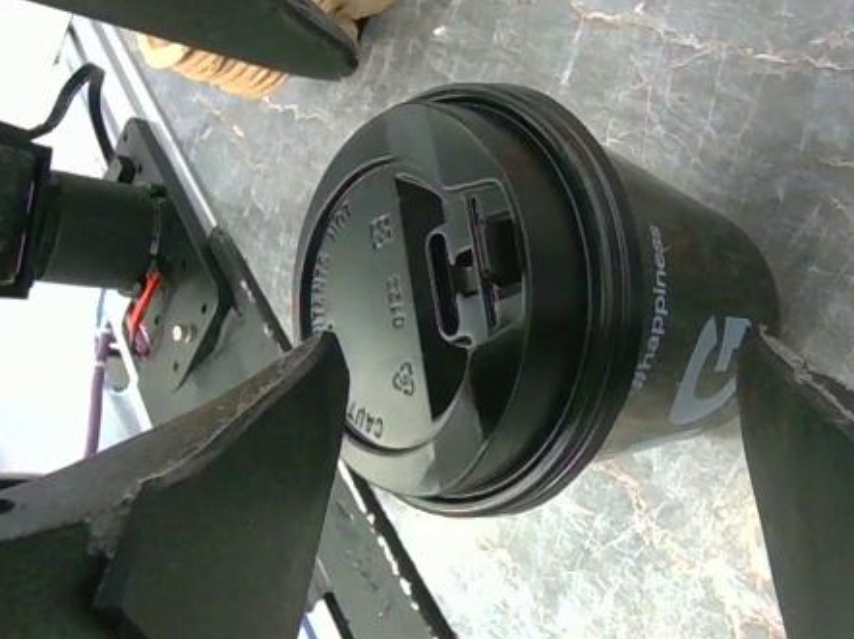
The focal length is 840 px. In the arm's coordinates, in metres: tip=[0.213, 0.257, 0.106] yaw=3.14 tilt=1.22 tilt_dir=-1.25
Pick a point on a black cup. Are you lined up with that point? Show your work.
Black cup: at (538, 294)
Going straight down, the gripper lands at: (539, 353)
Offset right in the image ≈ 0.007 m
Offset up in the image ≈ 0.009 m
Image right, in the arm's axes = (cos(yaw), sin(yaw)) = (cos(3.14), sin(3.14)) = (-1.000, 0.002)
Image up, in the arm's axes = (-sin(yaw), cos(yaw)) = (-0.002, -1.000)
Move = offset right × image right + offset up × image up = 0.007 × (-1.000, 0.002) + 0.009 × (-0.002, -1.000) = (-0.007, -0.009) m
Goal = tip + move = (0.213, 0.257) + (-0.007, -0.009) = (0.206, 0.248) m
Length of the move = √((-0.007)² + (-0.009)²) = 0.011 m
Lined up (within 0.02 m)? 0.011 < 0.02, so yes
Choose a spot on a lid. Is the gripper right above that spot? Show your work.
Lid: at (441, 265)
Going straight down, the gripper lands at: (539, 353)
Offset right in the image ≈ -0.020 m
Offset up in the image ≈ 0.018 m
Image right, in the arm's axes = (cos(yaw), sin(yaw)) = (cos(3.14), sin(3.14)) = (-1.000, 0.002)
Image up, in the arm's axes = (-sin(yaw), cos(yaw)) = (-0.002, -1.000)
Move = offset right × image right + offset up × image up = -0.020 × (-1.000, 0.002) + 0.018 × (-0.002, -1.000) = (0.020, -0.018) m
Goal = tip + move = (0.213, 0.257) + (0.020, -0.018) = (0.233, 0.239) m
Length of the move = √(0.020² + (-0.018)²) = 0.027 m
Lined up (within 0.02 m)? 0.027 ≥ 0.02, so no
